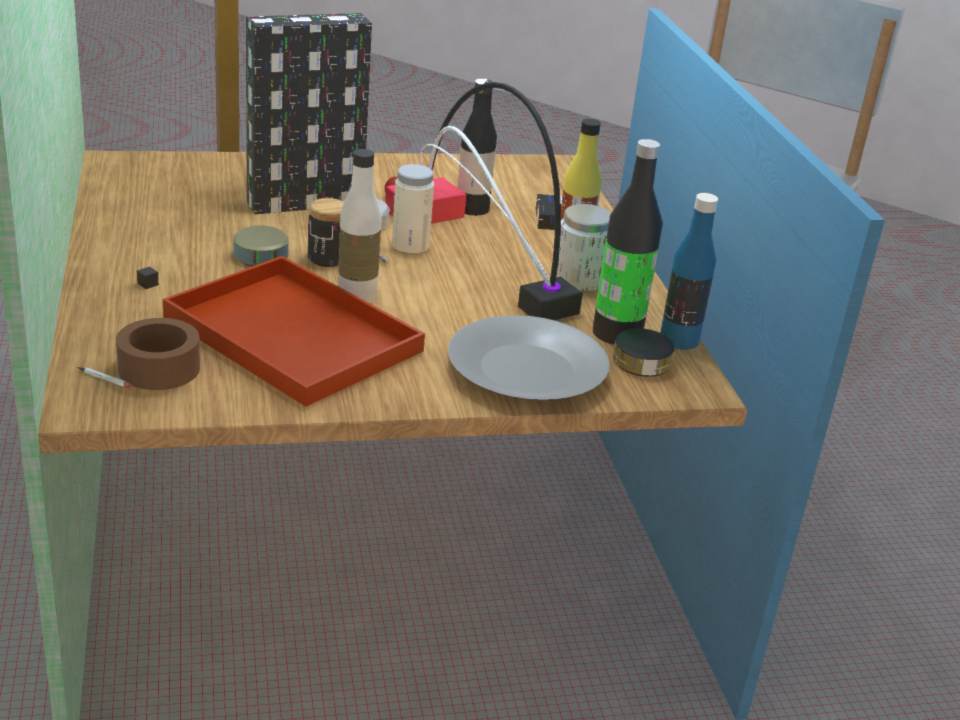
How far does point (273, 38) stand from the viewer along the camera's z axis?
6.576 ft

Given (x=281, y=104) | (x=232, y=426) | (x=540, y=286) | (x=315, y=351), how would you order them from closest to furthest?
(x=232, y=426) → (x=315, y=351) → (x=540, y=286) → (x=281, y=104)

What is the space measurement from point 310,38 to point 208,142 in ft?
6.660

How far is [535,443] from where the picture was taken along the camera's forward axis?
8.903 feet

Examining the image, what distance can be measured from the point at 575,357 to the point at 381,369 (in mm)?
279

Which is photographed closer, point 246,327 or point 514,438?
point 246,327

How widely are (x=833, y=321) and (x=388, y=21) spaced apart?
11.074 ft

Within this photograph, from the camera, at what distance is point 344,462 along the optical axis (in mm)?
2594

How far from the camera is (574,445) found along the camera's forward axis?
2.720 metres

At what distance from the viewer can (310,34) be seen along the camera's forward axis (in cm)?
202.5

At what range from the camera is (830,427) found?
2.873 meters

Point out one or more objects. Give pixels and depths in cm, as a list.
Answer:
- can [260,244]: 197.6 cm

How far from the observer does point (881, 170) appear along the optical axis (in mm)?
4001

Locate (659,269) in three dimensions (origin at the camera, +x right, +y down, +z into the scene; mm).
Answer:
(334, -168, 2375)

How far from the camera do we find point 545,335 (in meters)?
1.858

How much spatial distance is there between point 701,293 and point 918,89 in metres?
2.353

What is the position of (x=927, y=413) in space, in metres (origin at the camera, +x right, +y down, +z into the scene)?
(1.038, 0.124, 2.962)

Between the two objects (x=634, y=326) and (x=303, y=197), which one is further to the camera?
(x=303, y=197)
